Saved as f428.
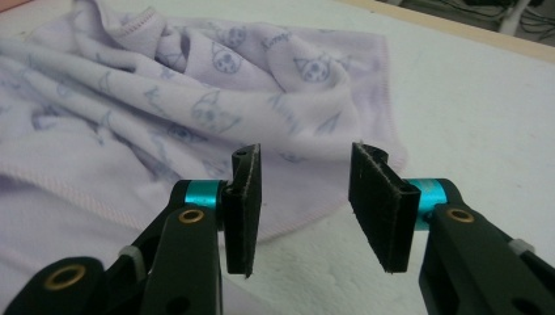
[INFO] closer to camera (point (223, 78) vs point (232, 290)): point (232, 290)
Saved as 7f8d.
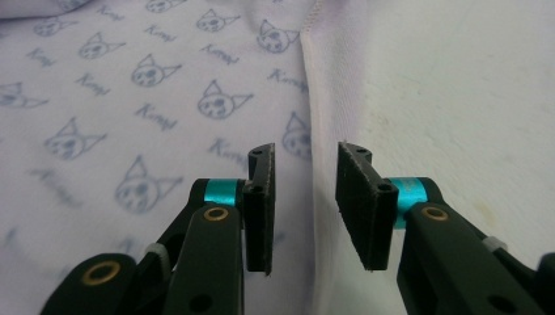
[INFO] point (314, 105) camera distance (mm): 151
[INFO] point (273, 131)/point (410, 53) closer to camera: point (273, 131)
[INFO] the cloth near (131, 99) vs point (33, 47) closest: cloth near (131, 99)
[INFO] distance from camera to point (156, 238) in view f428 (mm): 69
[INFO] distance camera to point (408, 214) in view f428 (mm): 72
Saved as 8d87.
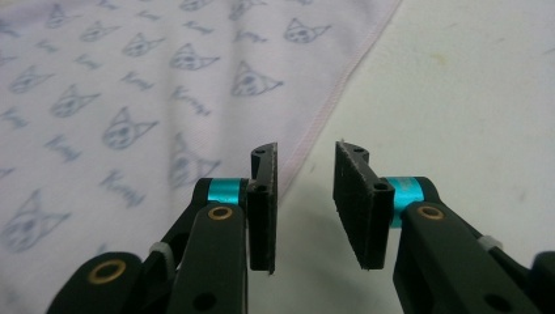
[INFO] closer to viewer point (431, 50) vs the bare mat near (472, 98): bare mat near (472, 98)
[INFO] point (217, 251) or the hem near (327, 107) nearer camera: point (217, 251)
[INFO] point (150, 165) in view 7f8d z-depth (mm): 140
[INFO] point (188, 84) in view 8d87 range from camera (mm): 173
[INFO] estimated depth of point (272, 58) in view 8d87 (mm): 175
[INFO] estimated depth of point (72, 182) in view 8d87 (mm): 142
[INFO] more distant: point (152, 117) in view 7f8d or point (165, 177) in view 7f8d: point (152, 117) in view 7f8d
